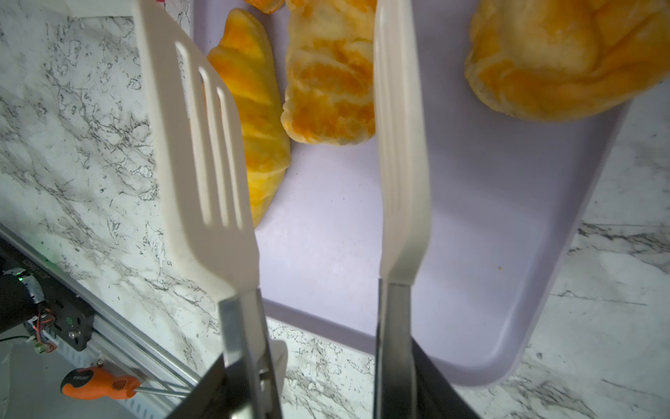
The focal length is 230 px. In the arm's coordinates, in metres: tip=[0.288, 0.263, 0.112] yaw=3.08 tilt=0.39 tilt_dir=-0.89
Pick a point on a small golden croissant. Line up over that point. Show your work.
Small golden croissant: pixel (561, 58)
Spot straight below the gripper: (355, 247)
Error right in the picture ≈ 0.090 m
Error up in the picture ≈ 0.104 m
Picture right, in the arm's axes = (cos(yaw), sin(yaw)) = (cos(3.08), sin(3.08)) = (-0.998, 0.062)
Picture up, in the arm's axes = (-sin(yaw), cos(yaw)) = (-0.062, -0.998)
Move = error right × picture right + error up × picture up = 0.090 × (-0.998, 0.062) + 0.104 × (-0.062, -0.998) = (-0.096, -0.098) m
New position = tip + move = (0.288, 0.263) + (-0.096, -0.098) = (0.192, 0.165) m
Length of the move = √((-0.096)² + (-0.098)²) = 0.137 m
Lined up to begin with (within 0.02 m)? 0.137 ≥ 0.02, so no
